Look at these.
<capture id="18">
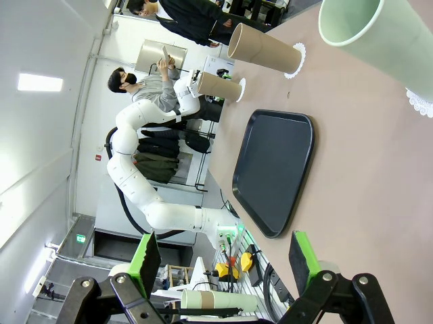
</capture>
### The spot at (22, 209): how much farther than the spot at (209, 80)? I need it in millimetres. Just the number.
1360

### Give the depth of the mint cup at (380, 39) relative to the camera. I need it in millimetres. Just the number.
138

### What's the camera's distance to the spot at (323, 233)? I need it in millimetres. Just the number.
358

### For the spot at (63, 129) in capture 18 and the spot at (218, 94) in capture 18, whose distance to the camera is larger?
spot at (63, 129) in capture 18

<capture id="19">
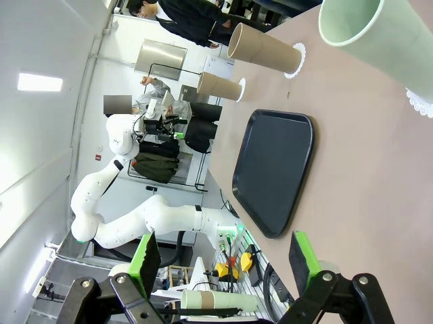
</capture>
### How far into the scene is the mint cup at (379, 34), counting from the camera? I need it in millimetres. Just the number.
133

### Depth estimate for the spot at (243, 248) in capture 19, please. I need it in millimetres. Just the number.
935

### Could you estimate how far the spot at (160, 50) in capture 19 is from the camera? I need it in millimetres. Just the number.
3858

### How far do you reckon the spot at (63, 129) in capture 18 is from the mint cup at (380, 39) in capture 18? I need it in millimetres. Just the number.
3927

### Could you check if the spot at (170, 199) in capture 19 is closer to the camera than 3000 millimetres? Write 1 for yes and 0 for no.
0

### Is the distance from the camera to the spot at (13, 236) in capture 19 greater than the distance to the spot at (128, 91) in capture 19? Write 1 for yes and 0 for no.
0

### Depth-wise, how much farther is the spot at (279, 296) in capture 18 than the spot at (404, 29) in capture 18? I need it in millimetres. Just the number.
501

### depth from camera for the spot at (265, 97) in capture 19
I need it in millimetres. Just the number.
671

